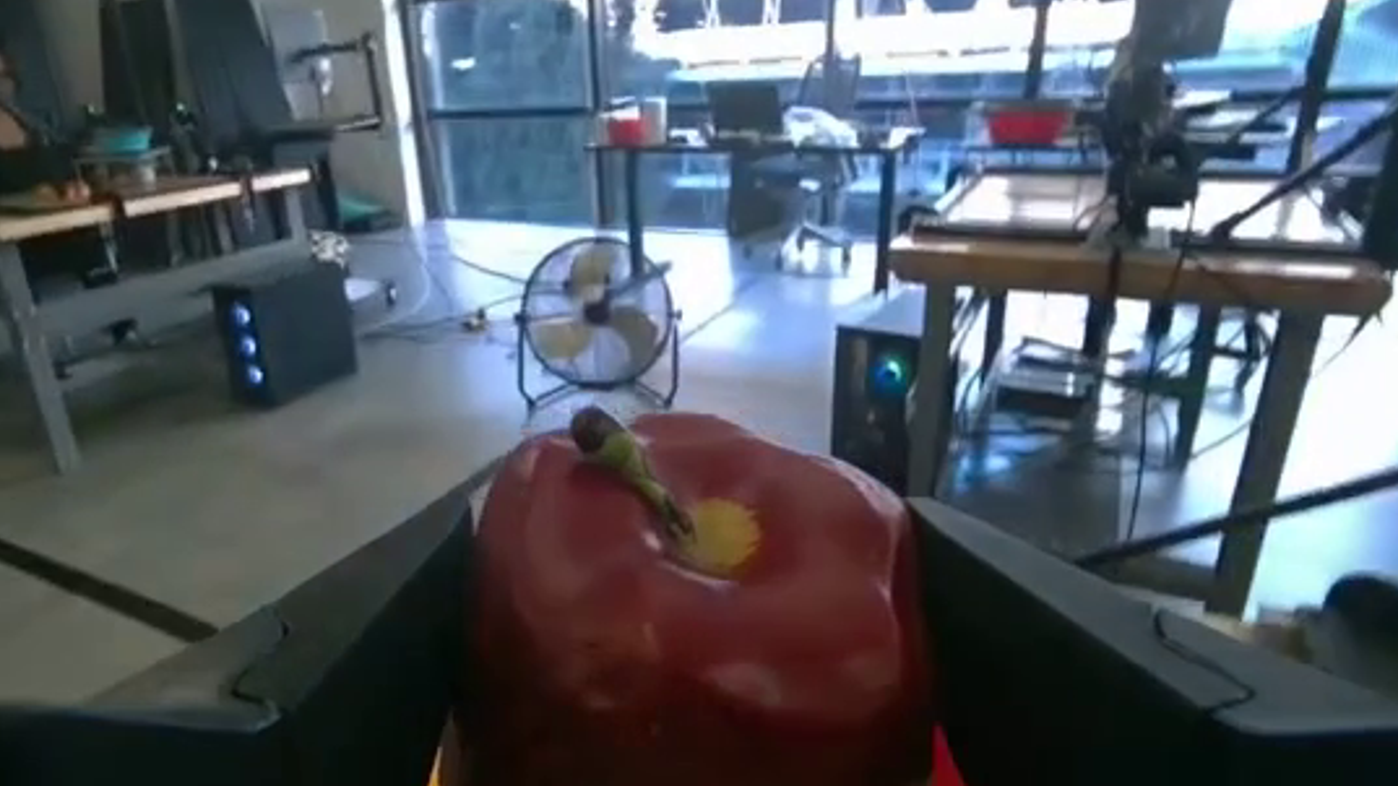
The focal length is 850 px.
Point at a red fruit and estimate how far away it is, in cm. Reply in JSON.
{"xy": [693, 717], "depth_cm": 8.0}
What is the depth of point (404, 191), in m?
5.00
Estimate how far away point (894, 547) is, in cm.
9.4
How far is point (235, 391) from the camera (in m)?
3.19
